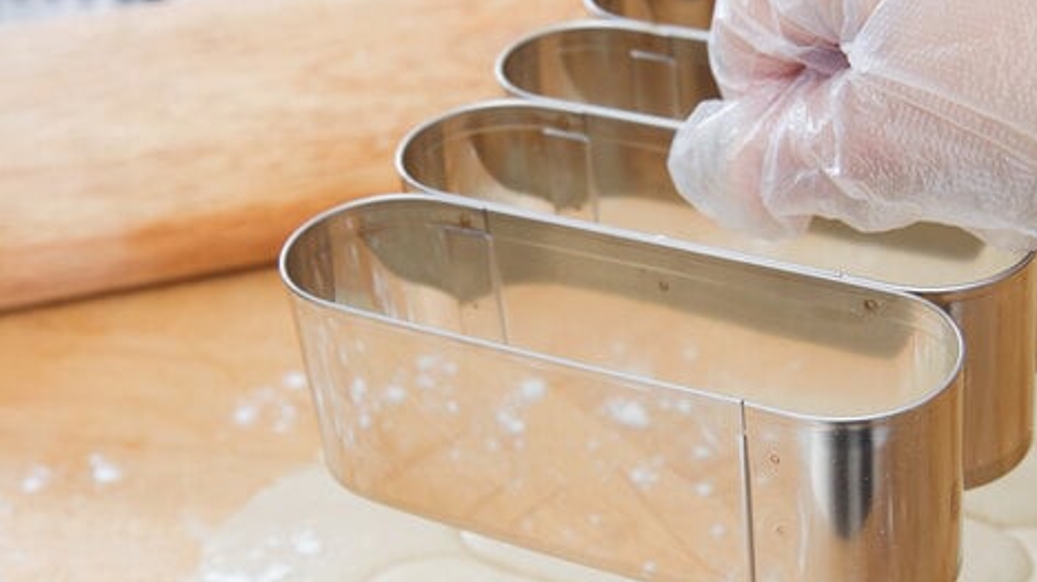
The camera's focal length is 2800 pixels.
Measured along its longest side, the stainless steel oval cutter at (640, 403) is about thirteen centimetres.
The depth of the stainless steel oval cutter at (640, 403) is forty-nine centimetres.
